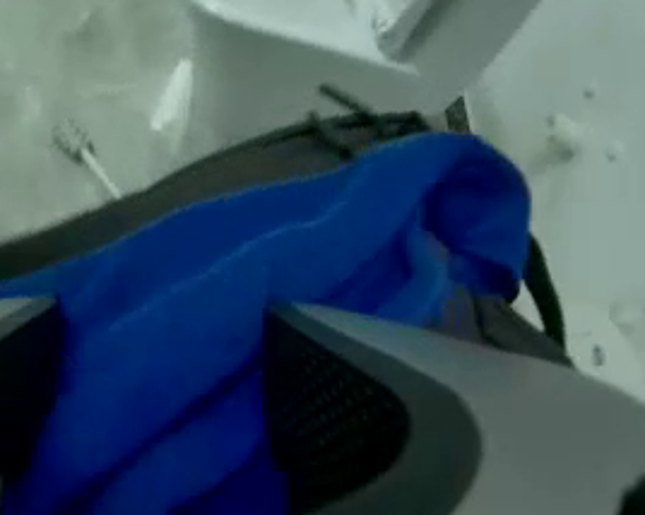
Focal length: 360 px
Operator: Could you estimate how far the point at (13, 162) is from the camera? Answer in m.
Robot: approximately 0.610 metres
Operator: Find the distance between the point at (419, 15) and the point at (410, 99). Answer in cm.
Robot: approximately 18.3 centimetres
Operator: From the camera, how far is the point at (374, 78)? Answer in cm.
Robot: approximately 61.3 centimetres
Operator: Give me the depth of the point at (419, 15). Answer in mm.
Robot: approximately 490 millimetres
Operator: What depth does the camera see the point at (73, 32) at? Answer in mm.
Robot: approximately 758 millimetres
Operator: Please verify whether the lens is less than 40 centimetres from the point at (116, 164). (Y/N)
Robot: N
